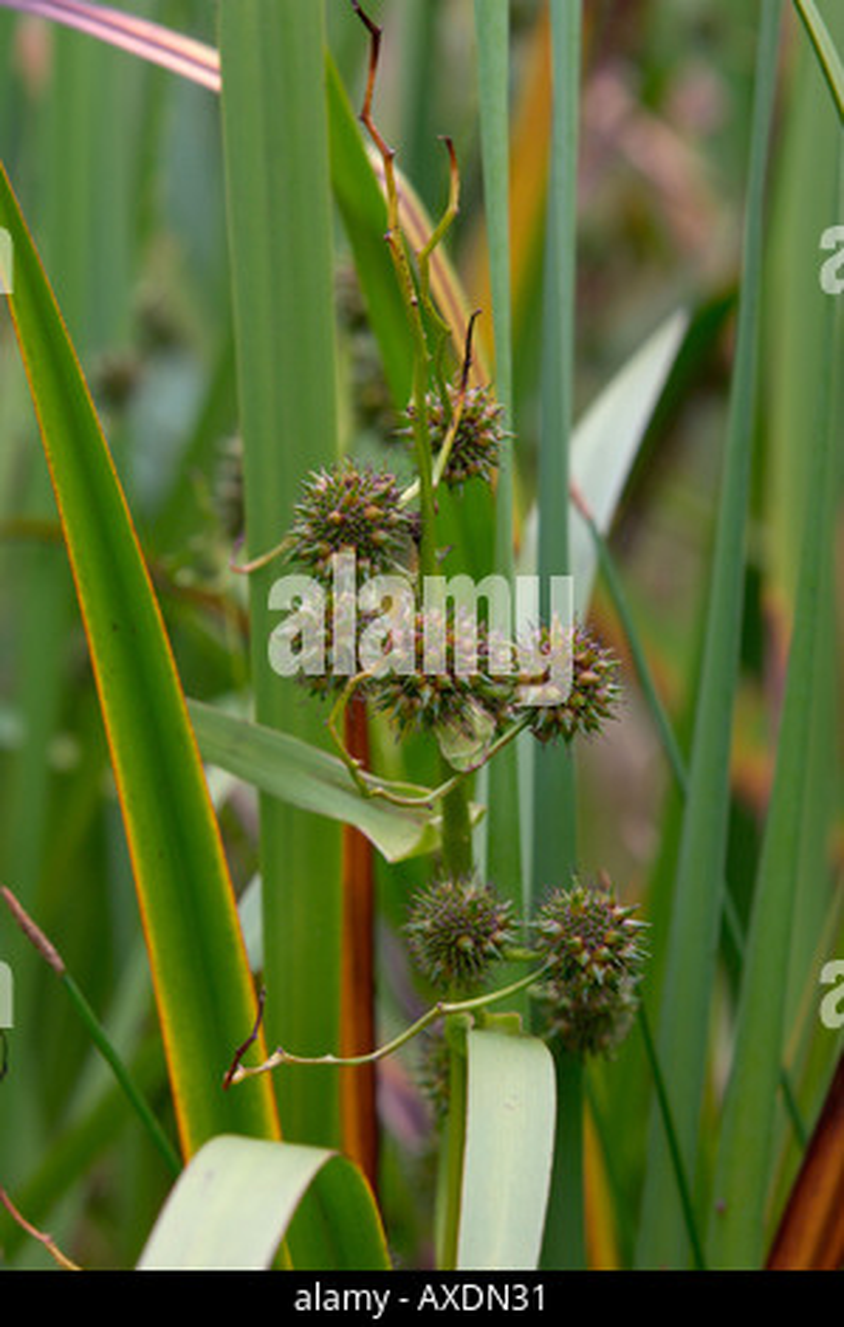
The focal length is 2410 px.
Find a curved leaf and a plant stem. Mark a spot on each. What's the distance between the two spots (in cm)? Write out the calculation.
Curved leaf: at (311, 780), depth ≈ 43.5 cm
Plant stem: at (453, 1156), depth ≈ 43.7 cm
Difference in the image plane ≈ 7.3 cm
Depth difference = 43.7 - 43.5 = 0.2 cm
Total distance = √(difference in the image plane² + depth difference²) = √(7.3² + 0.2²) = 7.3 cm
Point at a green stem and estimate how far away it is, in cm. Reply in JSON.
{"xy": [396, 1040], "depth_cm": 39.9}
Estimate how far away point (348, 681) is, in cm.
39.7
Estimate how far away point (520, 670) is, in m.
0.400
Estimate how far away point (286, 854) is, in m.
0.463
